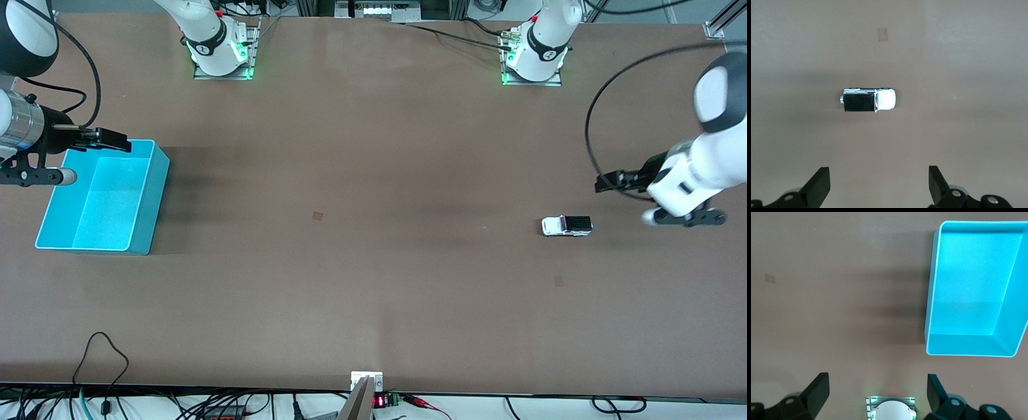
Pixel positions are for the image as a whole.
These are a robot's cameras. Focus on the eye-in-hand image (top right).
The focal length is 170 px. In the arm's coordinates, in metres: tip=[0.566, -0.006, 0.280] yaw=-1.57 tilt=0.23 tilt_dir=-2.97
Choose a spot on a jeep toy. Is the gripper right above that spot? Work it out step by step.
Jeep toy: at (868, 100)
Where the gripper would land: (882, 99)
Error right in the picture ~ -0.031 m
Error up in the picture ~ 0.003 m
Picture right, in the arm's axes = (cos(yaw), sin(yaw)) = (cos(-1.57), sin(-1.57)) = (0.001, -1.000)
Picture up, in the arm's axes = (-sin(yaw), cos(yaw)) = (1.000, 0.001)
Move = error right * picture right + error up * picture up = -0.031 * (0.001, -1.000) + 0.003 * (1.000, 0.001) = (0.003, 0.031) m
New position = tip + move = (0.566, -0.006) + (0.003, 0.031) = (0.569, 0.025) m
Distance to move = sqrt(0.003**2 + 0.031**2) = 0.031 m
Lined up (within 0.02 m)? 0.031 >= 0.02, so no
